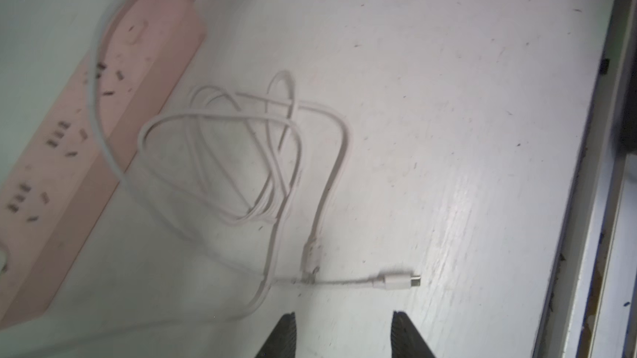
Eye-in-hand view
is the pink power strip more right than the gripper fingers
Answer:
No
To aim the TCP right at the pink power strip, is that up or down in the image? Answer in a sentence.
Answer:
To line up on the pink power strip, the camera view shows the gripper should go up.
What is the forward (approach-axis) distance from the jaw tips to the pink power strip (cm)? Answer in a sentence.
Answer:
The gripper's remaining advance to be level with the pink power strip is 7.2 cm.
